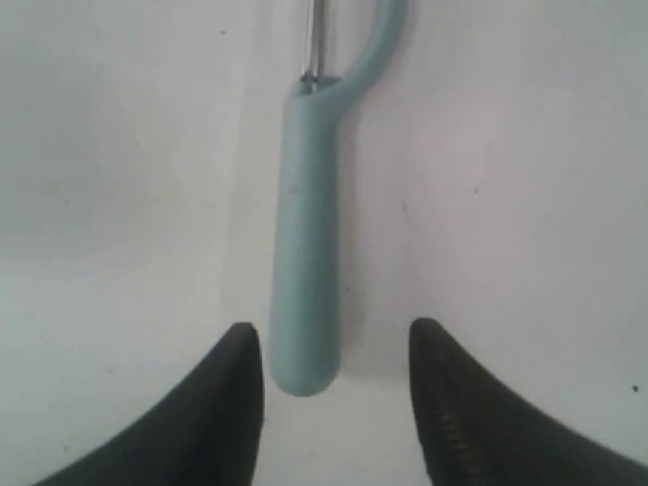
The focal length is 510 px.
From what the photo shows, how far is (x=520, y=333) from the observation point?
0.188m

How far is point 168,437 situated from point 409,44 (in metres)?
0.135

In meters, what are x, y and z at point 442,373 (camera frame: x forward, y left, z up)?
(0.091, -0.021, -0.023)

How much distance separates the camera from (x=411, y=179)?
6.71 inches

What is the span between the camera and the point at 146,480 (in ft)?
0.212

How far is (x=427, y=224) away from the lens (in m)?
0.175

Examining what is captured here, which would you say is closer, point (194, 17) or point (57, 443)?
point (194, 17)

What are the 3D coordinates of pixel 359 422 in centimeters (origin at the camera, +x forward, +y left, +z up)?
(18.8, -1.3, -6.5)

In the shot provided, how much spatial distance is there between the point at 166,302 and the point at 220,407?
0.093 metres

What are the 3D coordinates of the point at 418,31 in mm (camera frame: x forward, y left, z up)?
(162, -30, 67)

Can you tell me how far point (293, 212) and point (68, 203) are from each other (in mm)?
70

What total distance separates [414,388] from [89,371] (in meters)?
0.114

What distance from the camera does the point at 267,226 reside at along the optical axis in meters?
0.169

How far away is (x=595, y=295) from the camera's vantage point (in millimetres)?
188

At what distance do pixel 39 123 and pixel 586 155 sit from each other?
6.97 inches

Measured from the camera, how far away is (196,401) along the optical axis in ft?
0.282

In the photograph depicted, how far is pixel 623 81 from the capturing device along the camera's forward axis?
174 mm

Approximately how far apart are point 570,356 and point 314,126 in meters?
0.127

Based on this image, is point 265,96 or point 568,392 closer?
point 265,96

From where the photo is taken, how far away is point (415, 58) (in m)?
0.163

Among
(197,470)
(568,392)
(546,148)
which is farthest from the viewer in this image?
(568,392)

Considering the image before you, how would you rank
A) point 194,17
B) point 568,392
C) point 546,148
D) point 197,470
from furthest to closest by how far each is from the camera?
point 568,392 > point 546,148 > point 194,17 > point 197,470

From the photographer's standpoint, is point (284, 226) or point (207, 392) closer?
point (207, 392)
